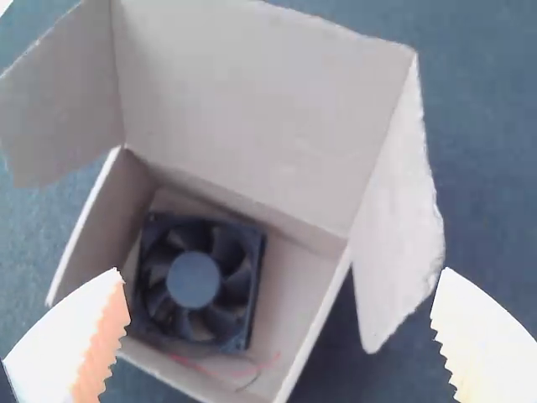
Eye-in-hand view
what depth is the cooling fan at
In camera coordinates, the cooling fan has a depth of 32.5 cm.
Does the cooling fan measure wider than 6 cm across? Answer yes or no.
yes
